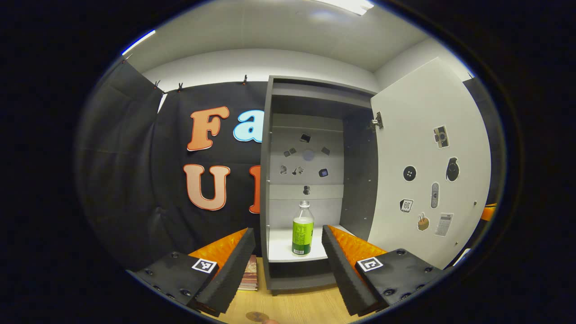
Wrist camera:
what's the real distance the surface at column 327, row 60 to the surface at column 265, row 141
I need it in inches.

Around 77.9 inches.

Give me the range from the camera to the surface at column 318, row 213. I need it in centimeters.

Around 64.2 centimeters.

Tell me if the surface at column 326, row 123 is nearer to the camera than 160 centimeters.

Yes.

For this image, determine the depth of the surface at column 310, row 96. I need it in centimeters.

Around 41.9 centimeters.

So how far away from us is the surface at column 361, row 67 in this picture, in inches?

Around 60.2 inches.

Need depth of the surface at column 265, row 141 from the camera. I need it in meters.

Around 0.346 meters.

